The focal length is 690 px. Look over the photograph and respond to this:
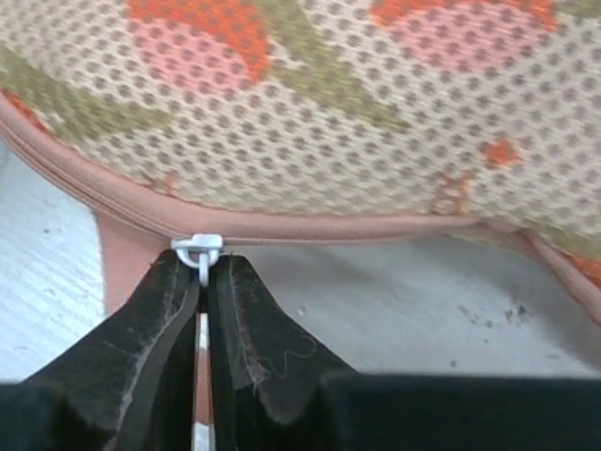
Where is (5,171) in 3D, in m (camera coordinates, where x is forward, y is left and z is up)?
(0.188, 0.085, 0.015)

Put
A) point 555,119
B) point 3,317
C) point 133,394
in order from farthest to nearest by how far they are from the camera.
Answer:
point 3,317, point 555,119, point 133,394

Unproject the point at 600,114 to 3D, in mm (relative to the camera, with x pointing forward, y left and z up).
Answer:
(118, -49, 18)

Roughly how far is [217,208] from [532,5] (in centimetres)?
6.4

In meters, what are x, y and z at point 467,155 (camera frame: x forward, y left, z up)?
(0.121, -0.028, 0.012)

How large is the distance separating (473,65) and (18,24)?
3.48 inches

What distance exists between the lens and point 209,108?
4.86 inches

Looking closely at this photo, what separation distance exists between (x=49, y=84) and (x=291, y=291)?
0.259ft

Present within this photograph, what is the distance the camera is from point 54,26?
0.129 metres

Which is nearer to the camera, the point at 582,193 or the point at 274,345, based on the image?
the point at 274,345

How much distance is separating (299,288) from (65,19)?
8.6 cm

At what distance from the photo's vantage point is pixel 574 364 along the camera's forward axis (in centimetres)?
16.5

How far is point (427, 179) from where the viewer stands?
121mm

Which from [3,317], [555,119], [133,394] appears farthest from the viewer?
[3,317]

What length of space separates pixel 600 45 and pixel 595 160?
0.062 ft

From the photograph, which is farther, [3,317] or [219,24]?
[3,317]

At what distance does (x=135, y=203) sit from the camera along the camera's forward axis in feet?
0.416

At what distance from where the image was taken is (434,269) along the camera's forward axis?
171 mm

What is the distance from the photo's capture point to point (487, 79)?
0.120 m

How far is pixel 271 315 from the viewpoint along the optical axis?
10.4 cm

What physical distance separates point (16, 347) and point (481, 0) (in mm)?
145

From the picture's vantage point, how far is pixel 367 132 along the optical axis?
4.78 inches

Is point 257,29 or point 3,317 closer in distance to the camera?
point 257,29
